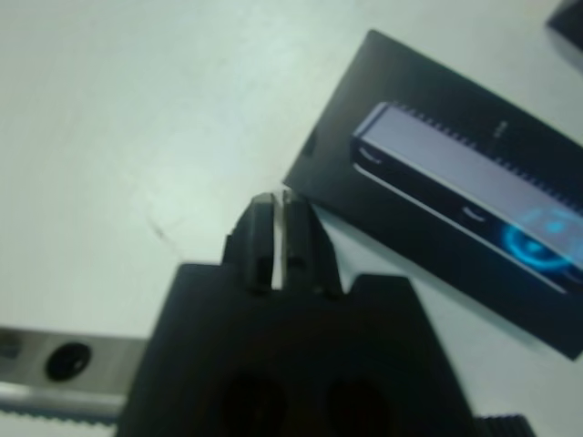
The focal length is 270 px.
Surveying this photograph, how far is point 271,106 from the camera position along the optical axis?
12.4 centimetres

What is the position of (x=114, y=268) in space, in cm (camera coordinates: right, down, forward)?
(-9.5, 2.9, 15.9)

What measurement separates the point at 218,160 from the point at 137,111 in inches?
2.10

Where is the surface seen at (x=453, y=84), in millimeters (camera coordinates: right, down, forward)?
(65, -50, 98)

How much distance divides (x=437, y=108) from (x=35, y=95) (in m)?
0.22

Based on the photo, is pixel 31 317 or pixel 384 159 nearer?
pixel 384 159

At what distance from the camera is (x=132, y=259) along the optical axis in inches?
6.09

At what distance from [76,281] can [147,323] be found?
56 millimetres

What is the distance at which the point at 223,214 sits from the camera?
137 millimetres

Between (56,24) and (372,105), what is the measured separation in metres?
0.18

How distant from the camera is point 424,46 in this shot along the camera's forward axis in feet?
0.34

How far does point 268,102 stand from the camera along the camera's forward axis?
12.4 cm

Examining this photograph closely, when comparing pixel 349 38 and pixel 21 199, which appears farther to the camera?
pixel 21 199

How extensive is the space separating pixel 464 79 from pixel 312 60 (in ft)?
0.19

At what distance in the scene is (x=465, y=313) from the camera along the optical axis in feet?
0.37

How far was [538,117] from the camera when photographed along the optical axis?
0.10 m

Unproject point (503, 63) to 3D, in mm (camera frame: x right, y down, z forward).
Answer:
(85, -58, 97)

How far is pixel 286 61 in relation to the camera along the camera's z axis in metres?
0.12

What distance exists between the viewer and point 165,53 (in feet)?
0.44

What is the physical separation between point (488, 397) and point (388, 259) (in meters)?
0.07

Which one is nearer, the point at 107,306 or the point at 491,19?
the point at 491,19
